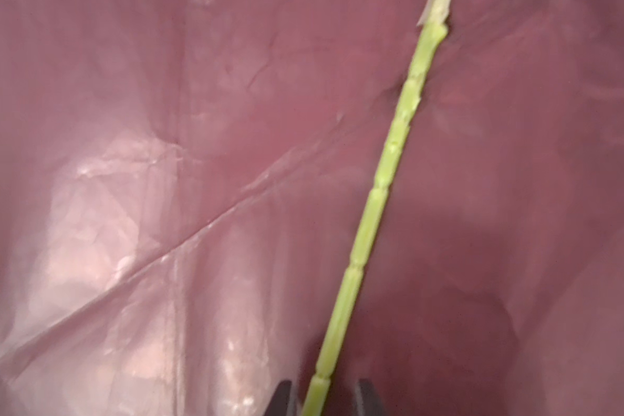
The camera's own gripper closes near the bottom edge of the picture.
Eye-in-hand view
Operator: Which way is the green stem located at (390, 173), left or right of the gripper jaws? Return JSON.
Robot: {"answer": "right"}
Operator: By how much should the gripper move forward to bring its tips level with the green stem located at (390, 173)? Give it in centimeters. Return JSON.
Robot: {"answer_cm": 3}
